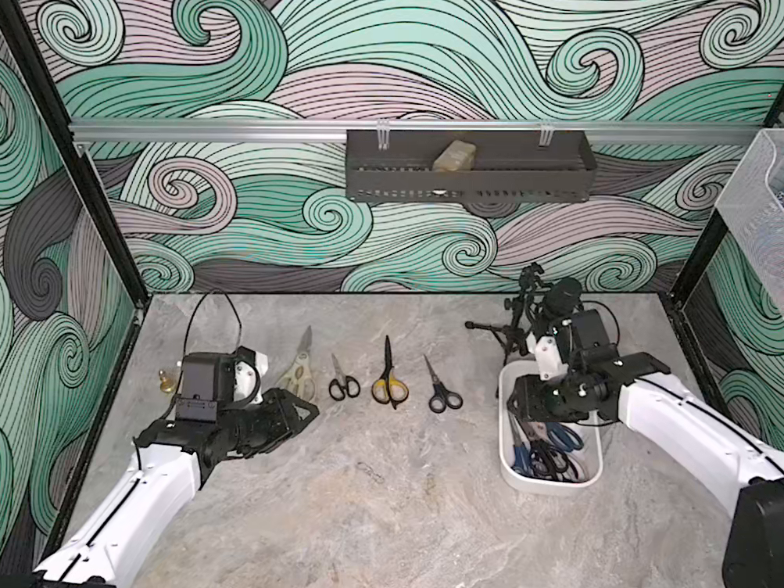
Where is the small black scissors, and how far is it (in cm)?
(341, 387), 108.2 cm
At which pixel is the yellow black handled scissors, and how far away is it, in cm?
(388, 386), 107.3 cm
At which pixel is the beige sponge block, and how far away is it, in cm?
(457, 155), 92.7 cm
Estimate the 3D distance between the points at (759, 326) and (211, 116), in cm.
104.1
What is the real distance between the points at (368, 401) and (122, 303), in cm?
58.9
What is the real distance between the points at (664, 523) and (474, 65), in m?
0.792
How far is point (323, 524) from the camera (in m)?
0.908
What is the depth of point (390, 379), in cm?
108.6
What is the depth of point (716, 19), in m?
0.854
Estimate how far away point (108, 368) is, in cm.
115.7
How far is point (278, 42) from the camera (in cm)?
87.9
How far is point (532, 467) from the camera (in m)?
0.952
